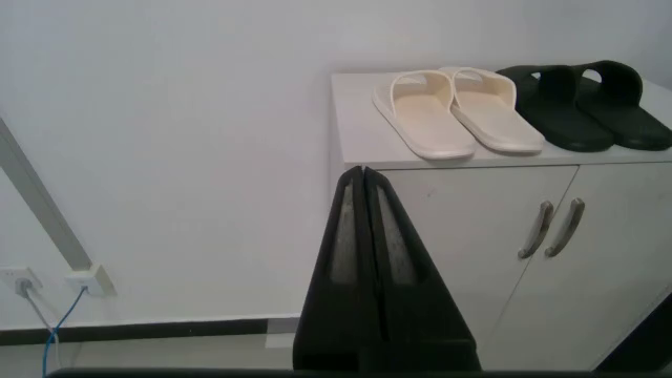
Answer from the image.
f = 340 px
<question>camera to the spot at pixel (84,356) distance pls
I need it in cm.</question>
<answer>77.9</answer>
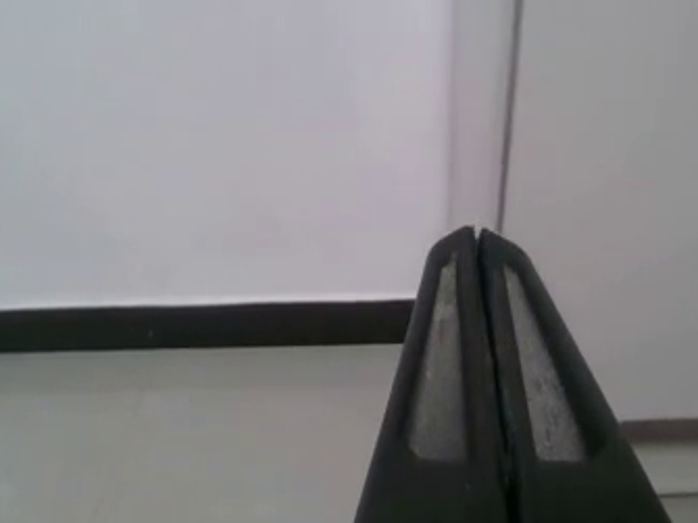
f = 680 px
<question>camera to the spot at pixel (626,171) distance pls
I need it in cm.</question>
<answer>40.8</answer>
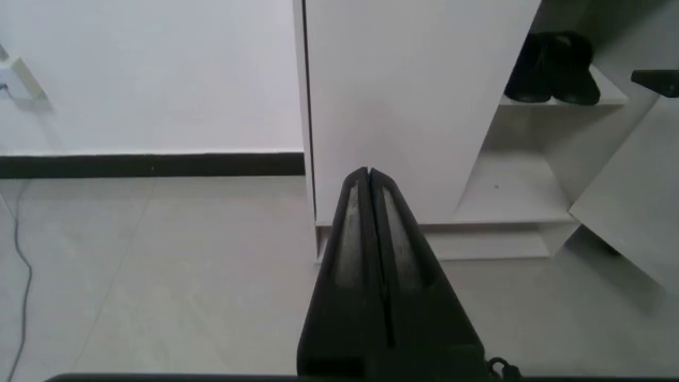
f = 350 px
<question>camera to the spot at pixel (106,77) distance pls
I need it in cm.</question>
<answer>57.4</answer>
